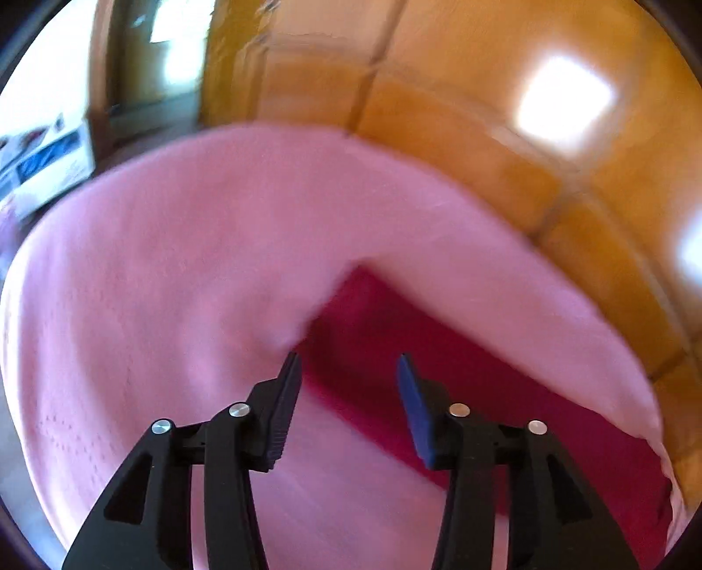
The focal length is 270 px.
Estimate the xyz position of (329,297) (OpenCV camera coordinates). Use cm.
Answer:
(-1.4, 0.7, 18.1)

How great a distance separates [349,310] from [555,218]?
335mm

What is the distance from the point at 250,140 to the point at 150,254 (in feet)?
0.728

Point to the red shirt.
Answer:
(483, 395)

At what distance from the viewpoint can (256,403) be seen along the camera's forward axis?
0.082 m

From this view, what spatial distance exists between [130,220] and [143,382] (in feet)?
0.474

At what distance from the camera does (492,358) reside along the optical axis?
0.606ft

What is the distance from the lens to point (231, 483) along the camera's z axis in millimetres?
46

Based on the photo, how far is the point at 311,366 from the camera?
0.147 metres

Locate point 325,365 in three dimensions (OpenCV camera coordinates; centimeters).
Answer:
(-1.4, 4.5, 15.0)

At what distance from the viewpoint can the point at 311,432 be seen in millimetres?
124

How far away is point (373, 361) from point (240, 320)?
0.084m

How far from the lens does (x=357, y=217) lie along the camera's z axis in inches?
9.78

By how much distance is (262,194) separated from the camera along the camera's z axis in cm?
23.4

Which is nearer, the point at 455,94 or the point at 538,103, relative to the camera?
the point at 538,103

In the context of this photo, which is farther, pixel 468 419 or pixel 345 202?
pixel 345 202

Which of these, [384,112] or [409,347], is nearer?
[409,347]

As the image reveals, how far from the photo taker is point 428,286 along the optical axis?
0.213m

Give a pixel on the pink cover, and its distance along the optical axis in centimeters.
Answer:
(176, 263), 16.0 centimeters
